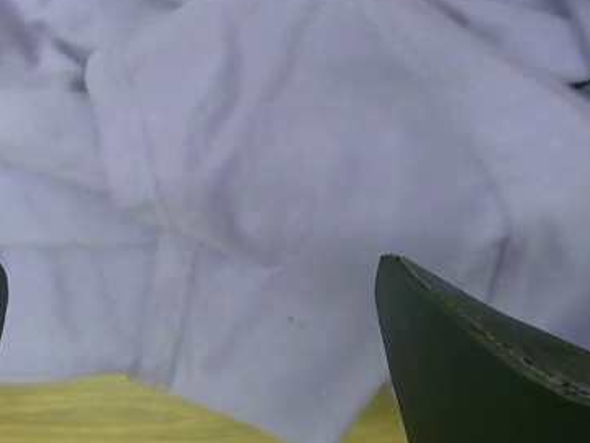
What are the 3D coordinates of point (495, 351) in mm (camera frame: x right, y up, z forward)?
(27, -18, 94)

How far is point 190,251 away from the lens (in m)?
0.283

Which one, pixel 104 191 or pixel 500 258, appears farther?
pixel 104 191

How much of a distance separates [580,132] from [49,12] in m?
0.209

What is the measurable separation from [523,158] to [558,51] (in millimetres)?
56

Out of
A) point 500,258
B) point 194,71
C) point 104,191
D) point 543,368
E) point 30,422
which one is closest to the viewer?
point 543,368

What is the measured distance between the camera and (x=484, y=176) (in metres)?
0.207

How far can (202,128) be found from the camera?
0.244 meters

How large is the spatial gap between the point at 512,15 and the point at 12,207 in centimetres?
22.2

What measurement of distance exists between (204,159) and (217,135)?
0.011 metres

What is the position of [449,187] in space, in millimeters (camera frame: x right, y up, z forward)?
(49, 11, 215)

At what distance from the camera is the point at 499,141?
0.673ft

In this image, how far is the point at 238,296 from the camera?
28.1 centimetres

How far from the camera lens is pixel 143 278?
0.287 m

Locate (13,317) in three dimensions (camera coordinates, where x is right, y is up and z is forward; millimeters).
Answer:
(-135, -47, 300)

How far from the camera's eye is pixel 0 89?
0.849 feet

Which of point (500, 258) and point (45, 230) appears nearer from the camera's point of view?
point (500, 258)

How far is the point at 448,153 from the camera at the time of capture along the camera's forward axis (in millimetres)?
214

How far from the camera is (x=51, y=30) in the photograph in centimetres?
26.6

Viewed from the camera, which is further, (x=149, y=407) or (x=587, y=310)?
(x=149, y=407)

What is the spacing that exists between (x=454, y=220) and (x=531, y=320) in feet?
0.124

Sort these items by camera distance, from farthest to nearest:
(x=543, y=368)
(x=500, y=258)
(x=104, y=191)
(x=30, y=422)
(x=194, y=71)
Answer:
1. (x=30, y=422)
2. (x=104, y=191)
3. (x=194, y=71)
4. (x=500, y=258)
5. (x=543, y=368)

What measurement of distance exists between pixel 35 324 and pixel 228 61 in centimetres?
15.9
